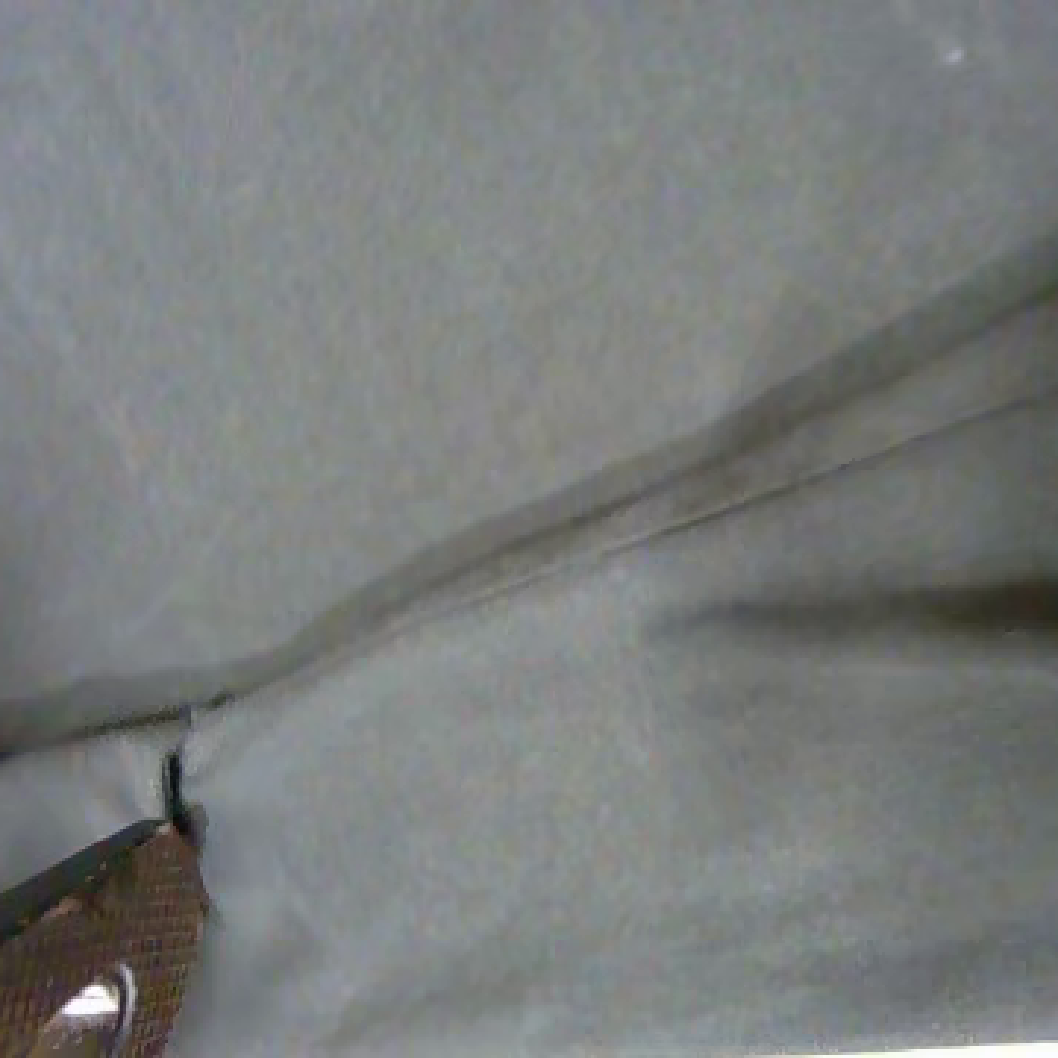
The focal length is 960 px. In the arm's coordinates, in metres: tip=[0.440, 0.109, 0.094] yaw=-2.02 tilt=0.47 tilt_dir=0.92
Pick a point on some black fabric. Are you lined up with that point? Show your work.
Black fabric: pixel (756, 456)
Spot straight below the gripper: (879, 556)
Gap right in the picture ~ -0.026 m
Gap up in the picture ~ 0.016 m
Picture right, in the arm's axes = (cos(yaw), sin(yaw)) = (cos(-2.02), sin(-2.02)) = (-0.434, -0.901)
Picture up, in the arm's axes = (-sin(yaw), cos(yaw)) = (0.901, -0.434)
Move = gap right * picture right + gap up * picture up = -0.026 * (-0.434, -0.901) + 0.016 * (0.901, -0.434) = (0.026, 0.016) m
New position = tip + move = (0.440, 0.109) + (0.026, 0.016) = (0.466, 0.125) m
Length of the move = sqrt(0.026**2 + 0.016**2) = 0.031 m
Lined up (within 0.02 m)? 0.031 >= 0.02, so no
